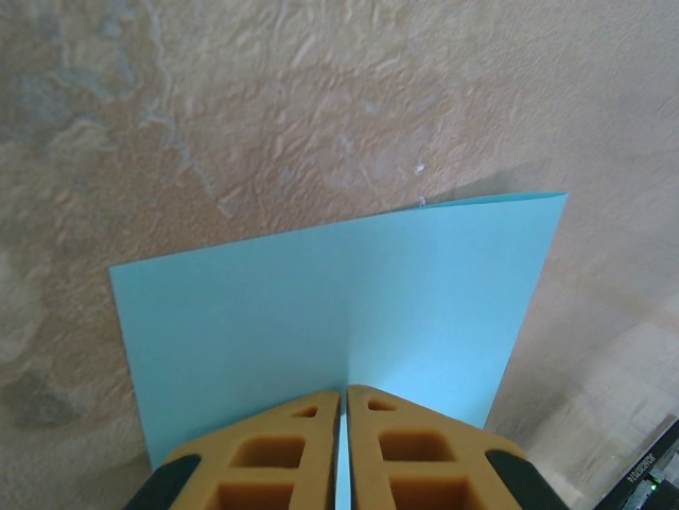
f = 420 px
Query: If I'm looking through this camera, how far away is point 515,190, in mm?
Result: About 99 mm.
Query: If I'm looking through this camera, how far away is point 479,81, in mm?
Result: About 78 mm.
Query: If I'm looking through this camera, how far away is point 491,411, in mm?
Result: About 146 mm.
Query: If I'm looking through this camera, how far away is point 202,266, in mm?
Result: About 62 mm.
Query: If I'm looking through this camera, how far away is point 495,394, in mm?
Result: About 142 mm.
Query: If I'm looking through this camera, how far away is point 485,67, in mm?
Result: About 78 mm.
